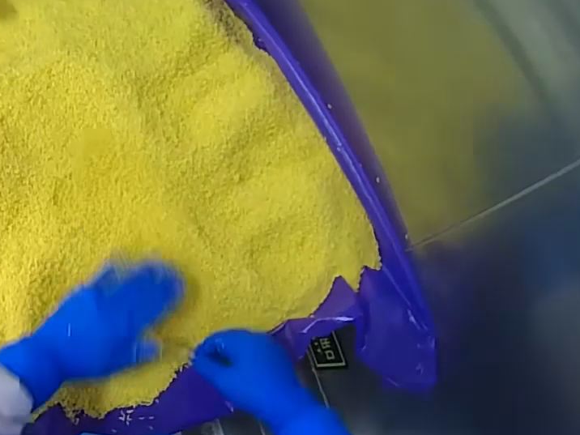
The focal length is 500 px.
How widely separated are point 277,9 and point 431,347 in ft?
1.678

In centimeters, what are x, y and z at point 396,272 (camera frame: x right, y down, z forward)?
(14.3, 6.9, 64.5)

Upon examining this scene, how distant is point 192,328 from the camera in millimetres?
563

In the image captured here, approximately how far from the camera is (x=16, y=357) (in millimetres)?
419

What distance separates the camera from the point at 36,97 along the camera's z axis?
1.824 feet

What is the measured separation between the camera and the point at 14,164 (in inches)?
21.14

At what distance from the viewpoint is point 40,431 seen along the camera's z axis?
0.457 meters

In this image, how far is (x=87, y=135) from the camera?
577mm

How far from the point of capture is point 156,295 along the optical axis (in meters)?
0.514

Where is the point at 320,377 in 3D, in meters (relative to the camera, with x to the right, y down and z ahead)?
(0.075, 0.315, 0.977)

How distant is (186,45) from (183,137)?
0.139 meters

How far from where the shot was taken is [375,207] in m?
0.636

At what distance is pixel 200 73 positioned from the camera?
0.658 metres

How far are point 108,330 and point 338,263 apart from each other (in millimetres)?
304

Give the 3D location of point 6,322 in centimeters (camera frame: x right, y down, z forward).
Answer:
(-31.9, 12.5, 49.8)

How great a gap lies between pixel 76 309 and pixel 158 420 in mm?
164
